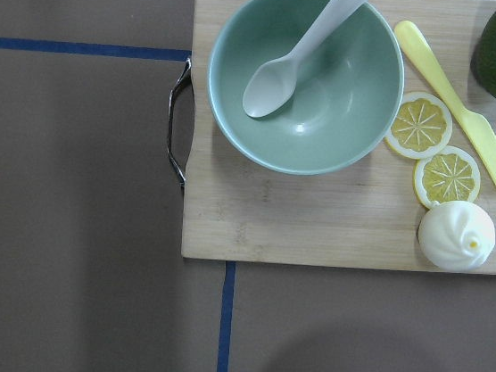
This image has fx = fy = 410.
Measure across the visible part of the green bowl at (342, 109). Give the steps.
Physical span ≈ 13.4 cm
Edges: (221, 33), (389, 125)
Span in pixels = √((389 - 221)² + (125 - 33)²) = 192 px
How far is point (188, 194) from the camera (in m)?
0.359
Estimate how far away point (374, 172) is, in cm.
36.1
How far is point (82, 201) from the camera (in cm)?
36.9
